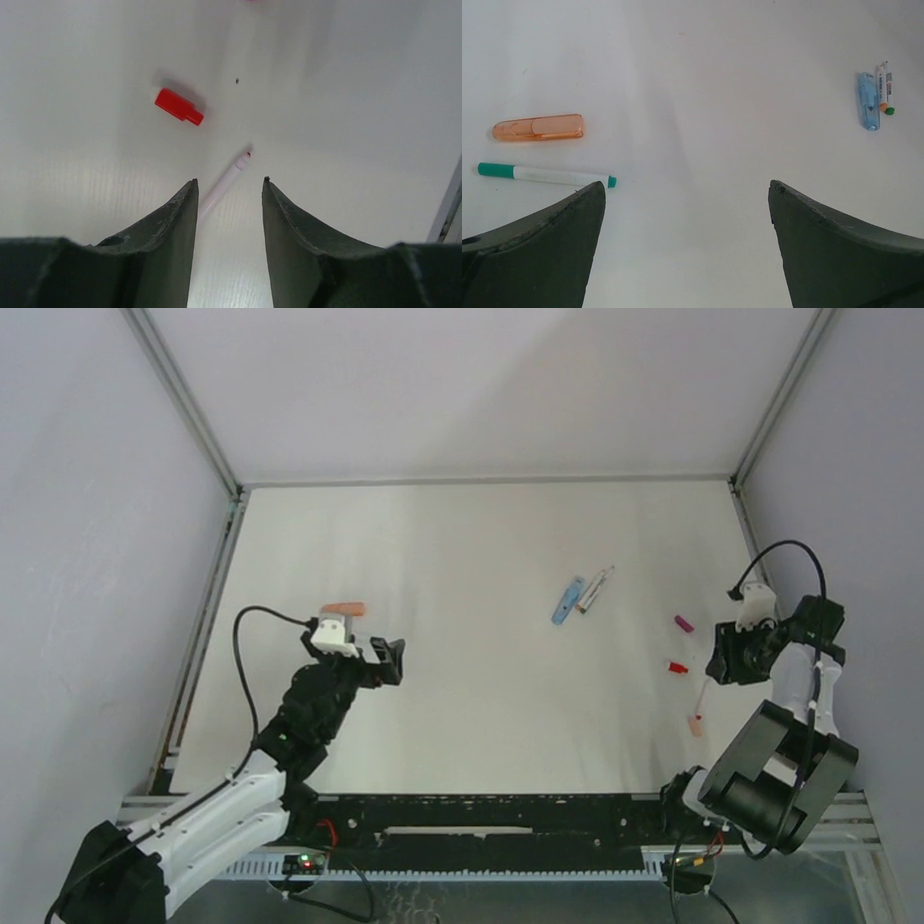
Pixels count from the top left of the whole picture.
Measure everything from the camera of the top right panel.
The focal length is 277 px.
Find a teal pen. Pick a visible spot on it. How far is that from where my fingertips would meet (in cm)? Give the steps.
Where the fingertips would meet: pixel (686, 187), depth: about 14.9 cm
Teal pen: pixel (545, 174), depth: about 26.2 cm
Forward = object depth - fingertip depth = 26.2 - 14.9 = 11.3 cm
Right of the fingertips: about -13.7 cm
Down from the fingertips: about 0.1 cm
Total distance = sqrt(forward^2 + right^2 + down^2) = sqrt(11.3^2 + (-13.7)^2 + 0.1^2) = 17.8 cm
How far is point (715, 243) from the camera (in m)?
0.263
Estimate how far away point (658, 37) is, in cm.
39.8
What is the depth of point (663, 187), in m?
0.282
